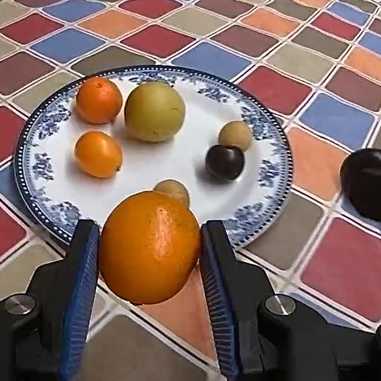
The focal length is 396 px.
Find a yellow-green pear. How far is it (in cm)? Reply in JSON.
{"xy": [155, 111], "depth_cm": 30.0}
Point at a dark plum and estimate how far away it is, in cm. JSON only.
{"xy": [225, 162], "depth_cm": 28.1}
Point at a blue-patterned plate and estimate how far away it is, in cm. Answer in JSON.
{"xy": [58, 158], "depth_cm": 30.3}
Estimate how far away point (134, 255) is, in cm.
10.2
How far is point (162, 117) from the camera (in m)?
0.302
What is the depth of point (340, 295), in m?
0.221
